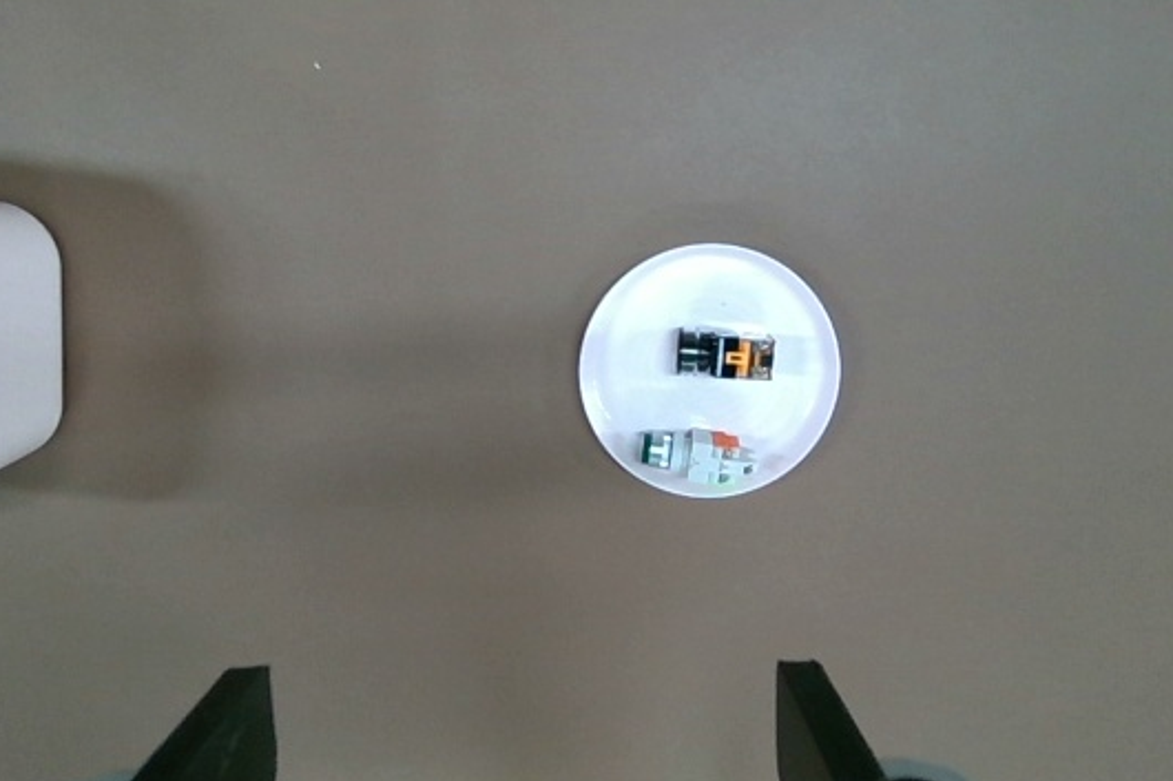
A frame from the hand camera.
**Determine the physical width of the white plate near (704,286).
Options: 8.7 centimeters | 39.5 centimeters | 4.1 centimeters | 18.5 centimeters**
18.5 centimeters

